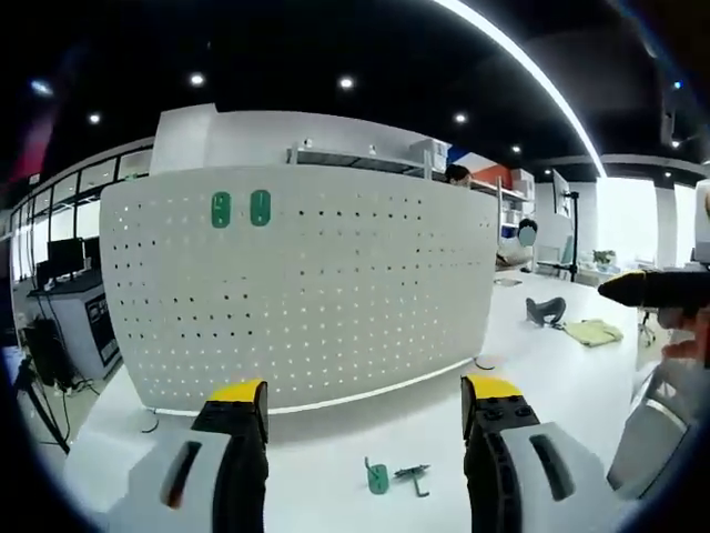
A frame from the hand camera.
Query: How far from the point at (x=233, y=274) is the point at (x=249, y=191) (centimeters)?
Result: 10.6
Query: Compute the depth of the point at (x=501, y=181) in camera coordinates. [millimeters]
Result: 3952
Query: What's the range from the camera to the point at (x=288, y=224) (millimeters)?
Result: 282
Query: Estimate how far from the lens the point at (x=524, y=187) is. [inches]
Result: 144.7
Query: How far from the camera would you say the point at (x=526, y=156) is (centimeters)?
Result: 346.5
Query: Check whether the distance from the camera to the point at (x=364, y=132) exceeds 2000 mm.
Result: yep
